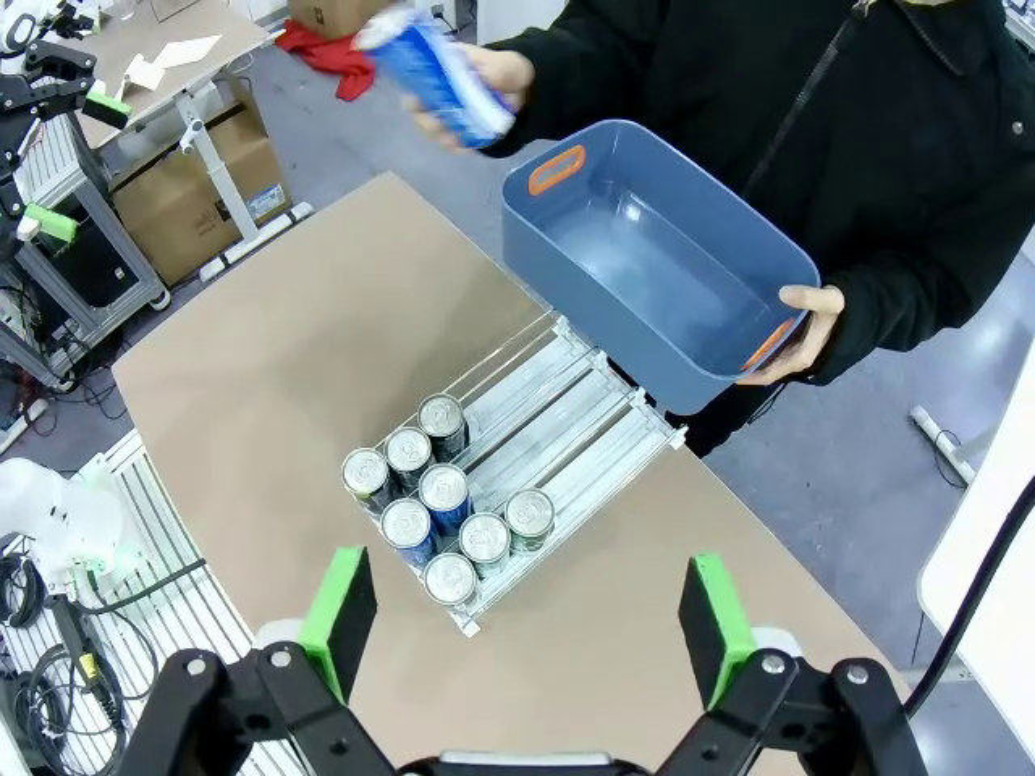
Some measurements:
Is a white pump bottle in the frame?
No.
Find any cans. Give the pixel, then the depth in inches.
column 439, row 514, 23.1 inches
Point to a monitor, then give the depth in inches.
No monitor visible.
